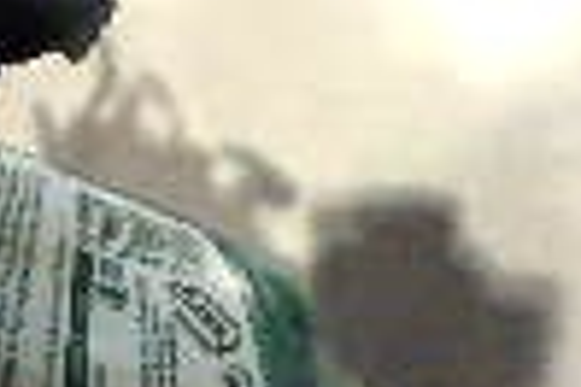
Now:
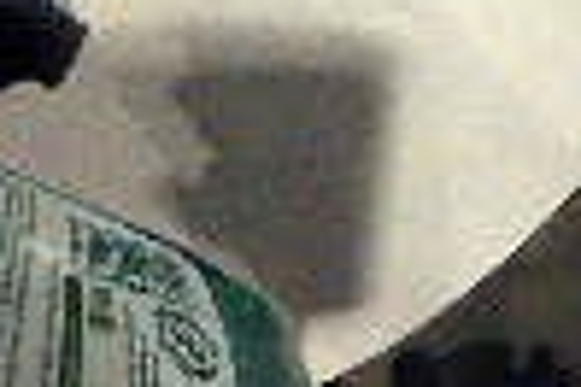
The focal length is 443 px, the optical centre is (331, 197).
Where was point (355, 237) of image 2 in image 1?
[483, 379]
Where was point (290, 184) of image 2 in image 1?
[423, 323]
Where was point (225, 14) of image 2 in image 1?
[374, 153]
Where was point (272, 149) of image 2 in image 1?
[409, 287]
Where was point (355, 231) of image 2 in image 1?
[484, 373]
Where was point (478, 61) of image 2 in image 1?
out of view
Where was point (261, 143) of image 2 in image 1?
[398, 280]
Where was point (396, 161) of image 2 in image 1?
[532, 304]
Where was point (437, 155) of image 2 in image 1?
[573, 298]
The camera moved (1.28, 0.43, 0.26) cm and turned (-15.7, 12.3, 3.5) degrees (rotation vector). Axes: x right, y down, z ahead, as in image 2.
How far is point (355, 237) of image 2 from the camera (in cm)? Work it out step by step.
Match in image 1: (483, 379)
Lens distortion: too large to triangulate
Estimated depth ~ 14.7 cm
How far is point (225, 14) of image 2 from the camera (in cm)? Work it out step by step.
Match in image 1: (374, 153)
Lens distortion: too large to triangulate
Estimated depth ~ 11.1 cm
